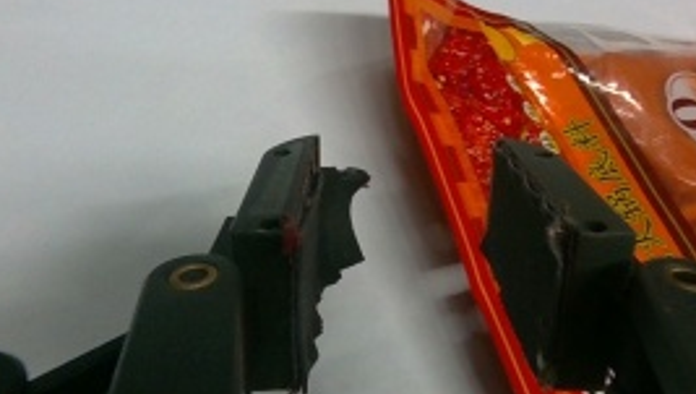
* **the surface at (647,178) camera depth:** 18.2 cm
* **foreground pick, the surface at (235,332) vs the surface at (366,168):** The surface at (235,332)
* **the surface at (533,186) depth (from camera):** 8.8 cm
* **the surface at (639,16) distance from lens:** 27.7 cm
